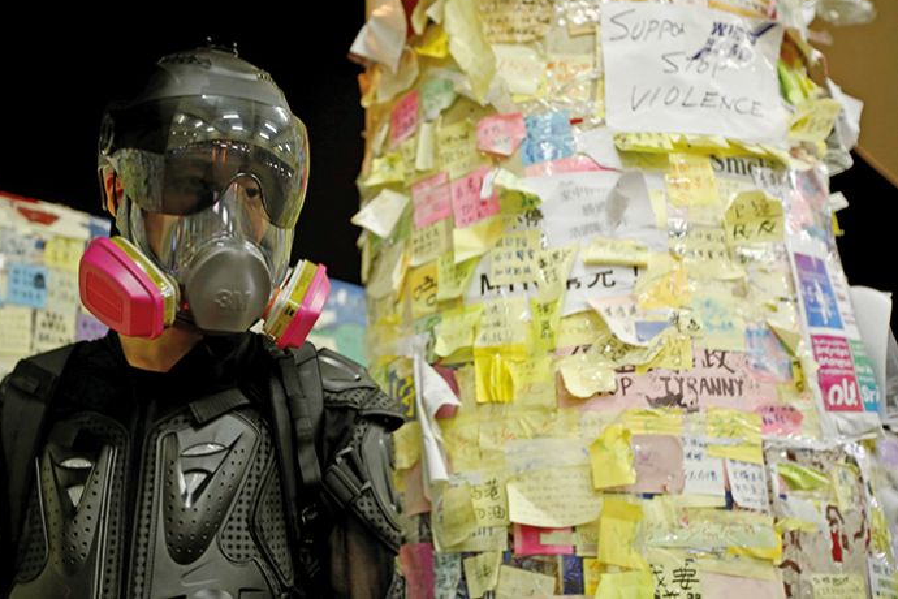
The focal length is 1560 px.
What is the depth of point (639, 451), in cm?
210.5
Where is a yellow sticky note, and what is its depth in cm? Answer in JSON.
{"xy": [469, 34], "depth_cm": 234.2}
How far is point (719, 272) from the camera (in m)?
2.18
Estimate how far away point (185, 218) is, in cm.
182.6
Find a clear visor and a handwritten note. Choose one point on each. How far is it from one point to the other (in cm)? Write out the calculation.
Clear visor: pixel (210, 155), depth: about 184.4 cm
Handwritten note: pixel (690, 70), depth: about 225.0 cm
Difference across the image: about 66.1 cm
Depth difference = 225.0 - 184.4 = 40.6 cm
Distance = sqrt(difference across the image^2 + depth difference^2) = sqrt(66.1^2 + 40.6^2) = 77.6 cm
